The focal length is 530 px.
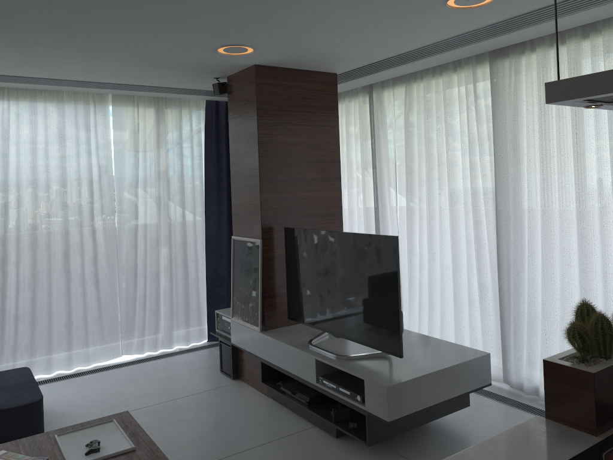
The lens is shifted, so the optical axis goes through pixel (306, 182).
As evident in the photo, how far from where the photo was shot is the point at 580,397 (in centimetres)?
173

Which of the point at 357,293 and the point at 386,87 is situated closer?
the point at 357,293

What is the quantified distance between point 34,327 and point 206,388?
167cm

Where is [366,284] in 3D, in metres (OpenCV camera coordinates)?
(0.37, 0.63, 3.27)

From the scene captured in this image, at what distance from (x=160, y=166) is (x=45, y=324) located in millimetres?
1774

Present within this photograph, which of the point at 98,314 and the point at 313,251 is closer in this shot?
the point at 313,251

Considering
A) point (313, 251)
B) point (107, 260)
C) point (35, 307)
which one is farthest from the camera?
point (107, 260)

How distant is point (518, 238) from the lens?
12.7ft

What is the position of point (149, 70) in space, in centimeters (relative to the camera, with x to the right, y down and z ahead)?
(-122, -88, 413)

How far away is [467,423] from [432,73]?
2.77 m

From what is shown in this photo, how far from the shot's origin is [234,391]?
13.7 ft

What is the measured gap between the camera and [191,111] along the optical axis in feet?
18.2

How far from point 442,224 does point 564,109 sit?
1.39 meters

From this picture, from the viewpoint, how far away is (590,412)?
1701mm

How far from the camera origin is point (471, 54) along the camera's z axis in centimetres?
402

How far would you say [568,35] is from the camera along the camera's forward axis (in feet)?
11.5

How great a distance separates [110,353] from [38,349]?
63 cm

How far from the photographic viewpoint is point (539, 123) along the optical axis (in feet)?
12.0

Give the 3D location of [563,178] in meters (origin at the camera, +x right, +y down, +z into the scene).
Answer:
(1.74, -0.03, 3.58)

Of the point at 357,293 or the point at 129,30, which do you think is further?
the point at 357,293

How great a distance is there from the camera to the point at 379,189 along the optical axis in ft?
16.7

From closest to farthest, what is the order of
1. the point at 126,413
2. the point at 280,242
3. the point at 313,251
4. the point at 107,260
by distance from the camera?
the point at 126,413, the point at 313,251, the point at 280,242, the point at 107,260

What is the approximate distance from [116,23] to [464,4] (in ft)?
6.32
